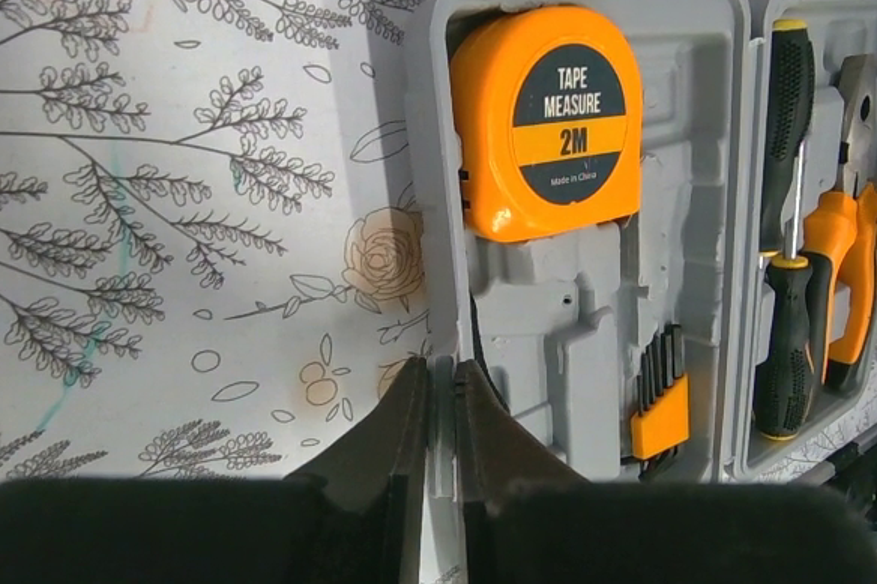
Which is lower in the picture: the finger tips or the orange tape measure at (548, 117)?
In the picture, the finger tips appear lower than the orange tape measure at (548, 117).
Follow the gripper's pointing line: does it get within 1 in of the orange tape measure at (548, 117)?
No.
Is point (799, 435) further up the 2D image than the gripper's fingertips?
No.
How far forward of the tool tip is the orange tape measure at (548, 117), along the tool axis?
47 mm from the fingertips.
